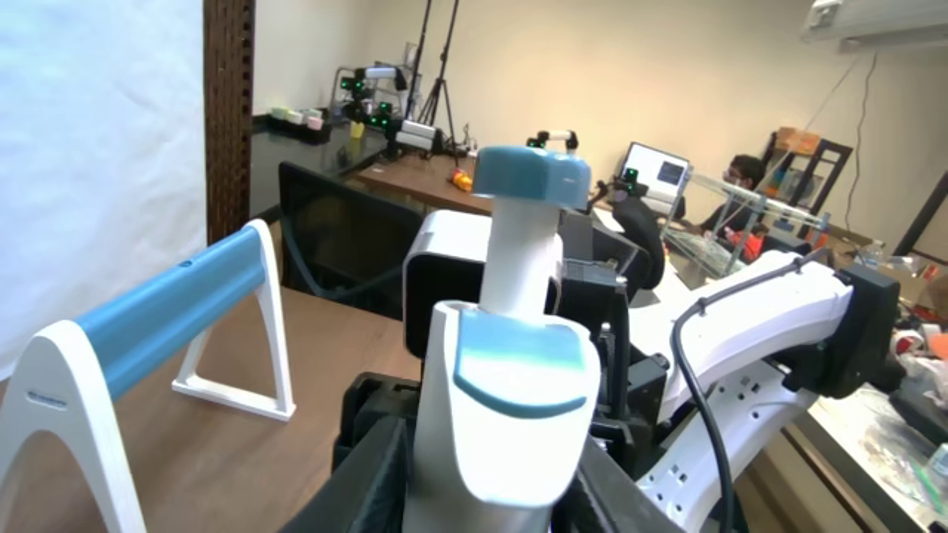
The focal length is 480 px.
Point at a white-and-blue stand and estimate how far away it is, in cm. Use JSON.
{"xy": [511, 357], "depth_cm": 7.8}
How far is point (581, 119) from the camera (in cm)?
429.1
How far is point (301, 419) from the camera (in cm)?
70.1
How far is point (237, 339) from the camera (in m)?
0.83
